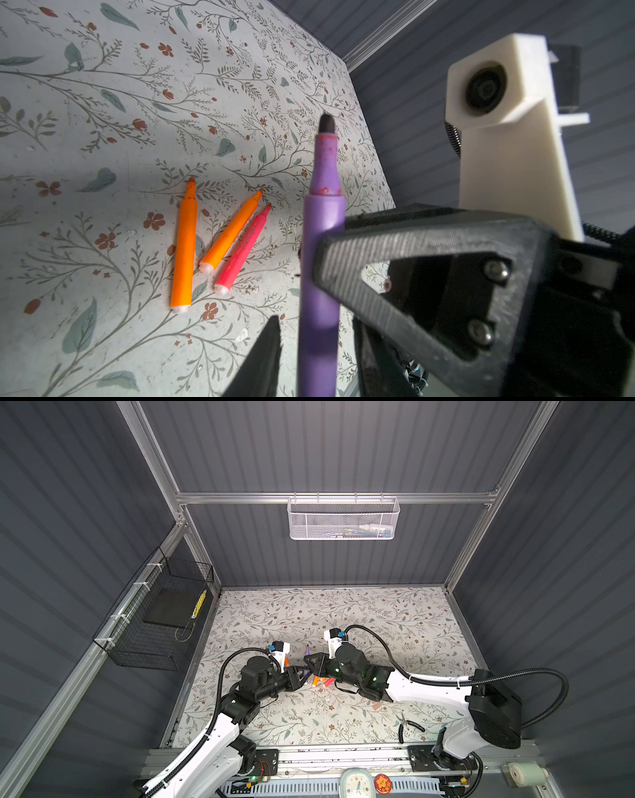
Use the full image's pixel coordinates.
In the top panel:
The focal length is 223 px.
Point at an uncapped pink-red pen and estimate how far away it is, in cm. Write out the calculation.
Pixel: (242, 251)
Edges: (218, 293), (268, 205)
Size in the image = sqrt((268 - 218)^2 + (293 - 205)^2) = 101 px
Physical size ≈ 11.8 cm
Distance from the camera = focal length * physical size / size in the image = 223 * 11.8 / 101 = 26.1 cm
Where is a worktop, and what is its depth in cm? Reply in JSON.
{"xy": [86, 103], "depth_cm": 19.5}
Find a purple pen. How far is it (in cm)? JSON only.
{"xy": [320, 291], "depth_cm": 7.5}
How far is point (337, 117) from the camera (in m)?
0.589
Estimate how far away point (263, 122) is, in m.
0.363
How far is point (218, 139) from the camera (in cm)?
28.8
